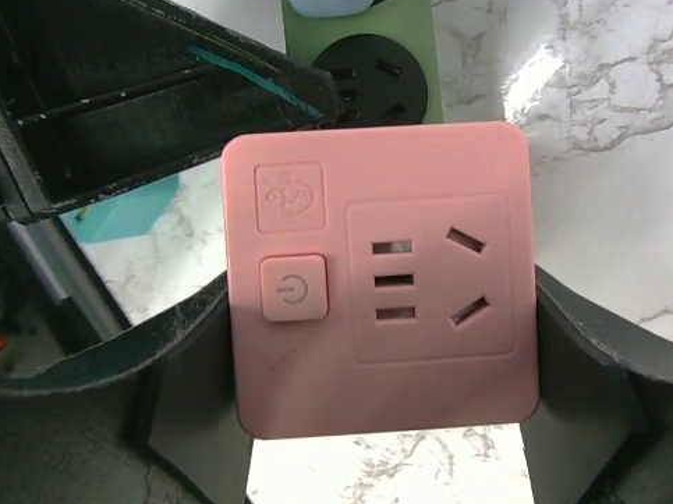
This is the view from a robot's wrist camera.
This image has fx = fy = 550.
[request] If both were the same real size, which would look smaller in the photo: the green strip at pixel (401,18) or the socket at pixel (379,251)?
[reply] the green strip
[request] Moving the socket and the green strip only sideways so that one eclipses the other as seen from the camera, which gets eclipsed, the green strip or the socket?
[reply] the green strip
